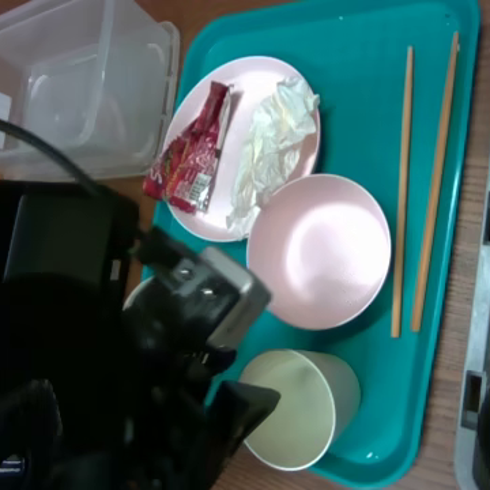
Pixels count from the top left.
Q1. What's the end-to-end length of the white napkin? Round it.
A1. approximately 14 centimeters

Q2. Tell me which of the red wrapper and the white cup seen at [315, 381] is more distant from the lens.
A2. the red wrapper

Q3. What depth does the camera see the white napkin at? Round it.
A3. approximately 38 centimeters

